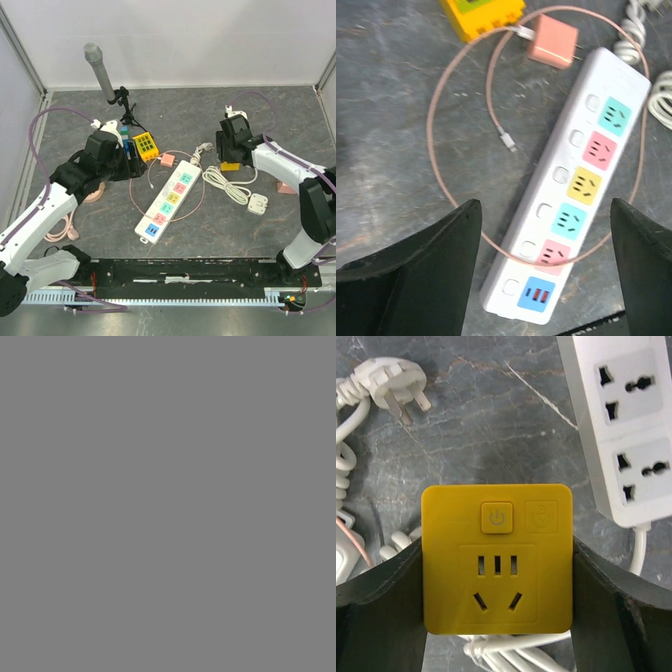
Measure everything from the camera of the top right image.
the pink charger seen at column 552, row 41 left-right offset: Right: 0.7cm.
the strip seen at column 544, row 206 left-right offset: Left: 0.2cm.
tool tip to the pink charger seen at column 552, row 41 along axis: 21.0cm.
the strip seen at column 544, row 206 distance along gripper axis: 8.7cm.
